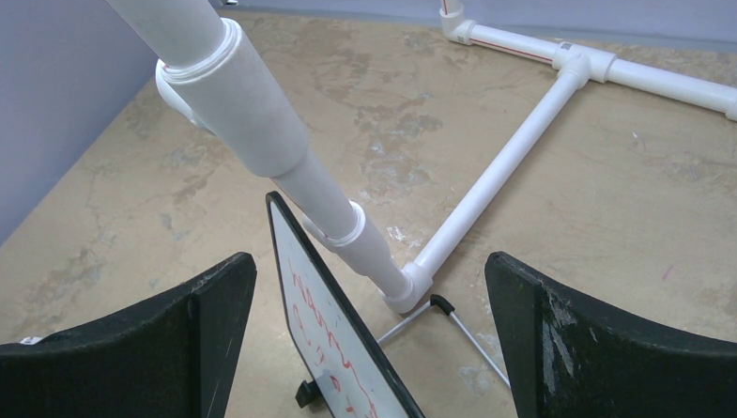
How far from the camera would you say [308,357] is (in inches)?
14.53

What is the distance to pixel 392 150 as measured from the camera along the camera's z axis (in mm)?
529

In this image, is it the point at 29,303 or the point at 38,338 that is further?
the point at 29,303

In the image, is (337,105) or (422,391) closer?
(422,391)

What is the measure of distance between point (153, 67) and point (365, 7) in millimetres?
438

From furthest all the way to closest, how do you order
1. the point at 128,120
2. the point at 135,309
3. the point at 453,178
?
the point at 128,120, the point at 453,178, the point at 135,309

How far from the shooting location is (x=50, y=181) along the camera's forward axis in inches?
28.07

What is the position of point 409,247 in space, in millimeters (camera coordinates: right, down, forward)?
(46, 43, 452)

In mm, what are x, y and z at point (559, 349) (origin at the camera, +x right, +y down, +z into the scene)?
(43, 32, 90)

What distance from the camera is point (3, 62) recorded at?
625 millimetres

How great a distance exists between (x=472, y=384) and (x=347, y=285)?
0.164 m

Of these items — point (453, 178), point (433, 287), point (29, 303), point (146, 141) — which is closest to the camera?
point (433, 287)

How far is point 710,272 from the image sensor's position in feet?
1.160

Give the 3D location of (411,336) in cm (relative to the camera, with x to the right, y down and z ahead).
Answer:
(4.3, 12.6, 40.0)

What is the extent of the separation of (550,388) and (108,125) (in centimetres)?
87.0

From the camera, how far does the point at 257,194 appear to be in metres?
0.558

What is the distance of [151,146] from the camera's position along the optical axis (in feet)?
2.241

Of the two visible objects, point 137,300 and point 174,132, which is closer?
point 137,300

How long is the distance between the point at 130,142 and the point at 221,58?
0.673 metres

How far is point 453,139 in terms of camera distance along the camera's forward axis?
0.511 metres

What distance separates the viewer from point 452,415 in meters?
0.355

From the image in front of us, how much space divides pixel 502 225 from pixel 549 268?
65mm

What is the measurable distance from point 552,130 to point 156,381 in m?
0.488
